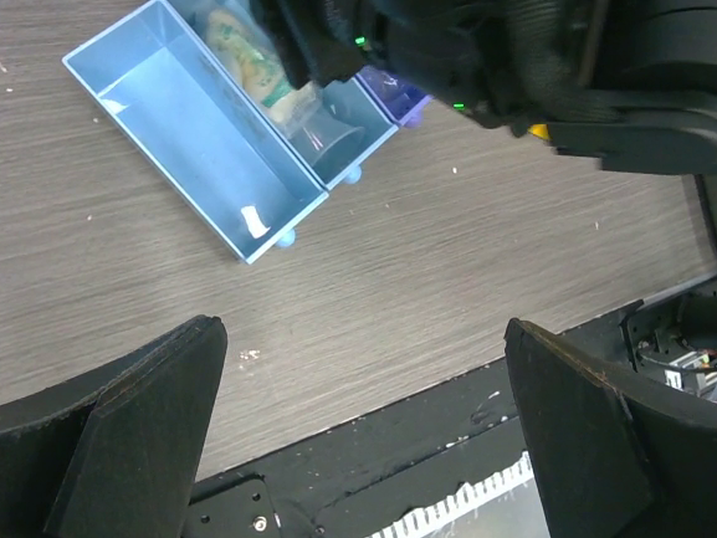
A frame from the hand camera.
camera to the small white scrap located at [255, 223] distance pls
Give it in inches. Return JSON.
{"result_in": 15.6}
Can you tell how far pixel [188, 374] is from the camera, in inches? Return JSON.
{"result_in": 4.7}
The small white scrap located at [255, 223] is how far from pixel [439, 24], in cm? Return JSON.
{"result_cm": 27.2}
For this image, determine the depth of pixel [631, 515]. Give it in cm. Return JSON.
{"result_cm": 7.7}
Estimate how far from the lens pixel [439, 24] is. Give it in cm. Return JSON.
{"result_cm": 15.0}
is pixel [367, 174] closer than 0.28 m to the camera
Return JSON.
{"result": false}
